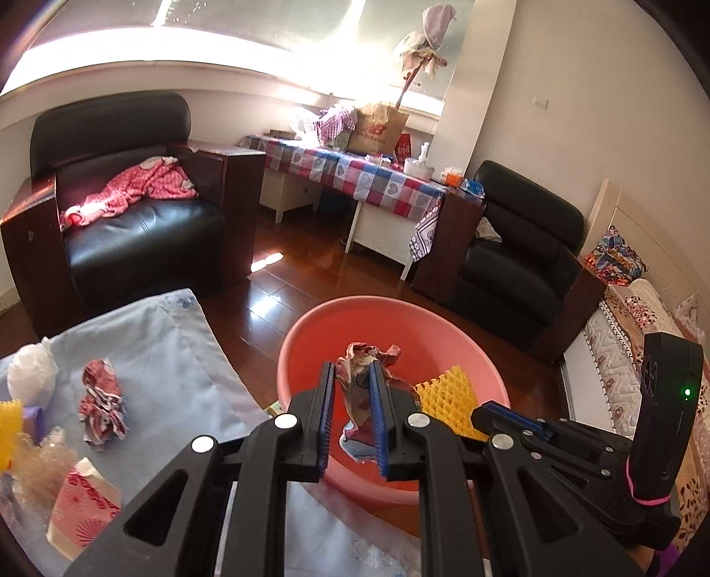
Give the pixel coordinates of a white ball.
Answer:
(31, 373)

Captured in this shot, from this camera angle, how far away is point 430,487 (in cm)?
5.1

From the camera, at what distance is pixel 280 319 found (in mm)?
973

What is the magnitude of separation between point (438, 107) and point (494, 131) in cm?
40.1

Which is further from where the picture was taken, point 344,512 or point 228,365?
point 228,365

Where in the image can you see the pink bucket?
(301, 341)

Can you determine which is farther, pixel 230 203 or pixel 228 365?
pixel 230 203

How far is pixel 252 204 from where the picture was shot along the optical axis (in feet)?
2.909

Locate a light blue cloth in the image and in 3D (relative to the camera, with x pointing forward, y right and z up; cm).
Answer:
[168,355], at (20.4, -16.6, -4.8)

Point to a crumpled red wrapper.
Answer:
(361, 401)

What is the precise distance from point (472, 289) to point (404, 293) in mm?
335

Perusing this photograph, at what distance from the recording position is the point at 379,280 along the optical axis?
1.368 m

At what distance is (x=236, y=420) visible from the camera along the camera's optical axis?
6.95 inches

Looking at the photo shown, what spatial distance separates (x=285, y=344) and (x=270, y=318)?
79.0 centimetres

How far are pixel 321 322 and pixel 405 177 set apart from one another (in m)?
1.096

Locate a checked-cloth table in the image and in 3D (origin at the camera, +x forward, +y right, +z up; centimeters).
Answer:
(355, 173), at (124.2, 1.3, 63.1)

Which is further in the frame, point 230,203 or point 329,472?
point 230,203

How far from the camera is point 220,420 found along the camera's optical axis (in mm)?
174

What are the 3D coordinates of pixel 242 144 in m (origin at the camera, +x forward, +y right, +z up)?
(1.420, -0.690, 0.988)

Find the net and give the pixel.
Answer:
(446, 395)

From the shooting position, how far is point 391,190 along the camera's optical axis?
3.948 feet

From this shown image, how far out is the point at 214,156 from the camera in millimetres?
710

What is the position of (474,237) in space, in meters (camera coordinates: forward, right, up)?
(1.144, 0.556, 0.294)
